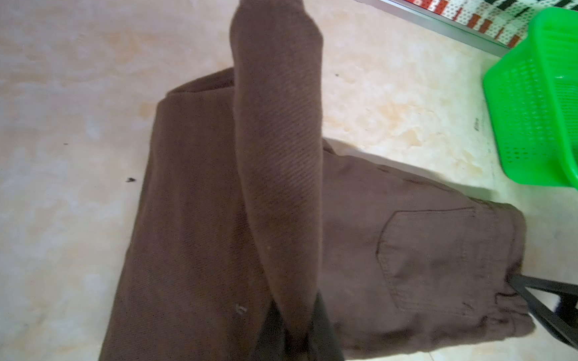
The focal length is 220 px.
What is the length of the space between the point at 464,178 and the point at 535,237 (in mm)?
176

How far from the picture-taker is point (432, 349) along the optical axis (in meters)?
0.263

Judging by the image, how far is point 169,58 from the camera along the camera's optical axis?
25.9cm

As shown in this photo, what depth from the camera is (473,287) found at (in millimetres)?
288

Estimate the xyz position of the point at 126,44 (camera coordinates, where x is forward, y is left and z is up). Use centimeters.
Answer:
(24.9, 18.0, 14.2)

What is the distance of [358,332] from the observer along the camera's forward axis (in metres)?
0.252

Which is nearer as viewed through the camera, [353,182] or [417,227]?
[353,182]

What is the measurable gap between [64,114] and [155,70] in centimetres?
9.5

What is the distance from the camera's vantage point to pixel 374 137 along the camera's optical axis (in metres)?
0.318

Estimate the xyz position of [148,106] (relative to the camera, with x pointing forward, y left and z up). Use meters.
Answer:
(0.247, 0.154, 0.077)

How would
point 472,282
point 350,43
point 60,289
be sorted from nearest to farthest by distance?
point 60,289 → point 472,282 → point 350,43

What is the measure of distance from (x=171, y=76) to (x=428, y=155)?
1.213ft

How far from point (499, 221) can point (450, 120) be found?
0.528 ft

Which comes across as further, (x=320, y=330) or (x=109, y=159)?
(x=109, y=159)

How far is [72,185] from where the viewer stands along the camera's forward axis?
0.723ft

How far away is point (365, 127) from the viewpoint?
0.317 metres

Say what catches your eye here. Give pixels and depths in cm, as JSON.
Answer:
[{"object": "back pocket", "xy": [428, 260], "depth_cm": 28.2}]

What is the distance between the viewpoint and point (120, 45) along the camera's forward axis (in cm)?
24.7
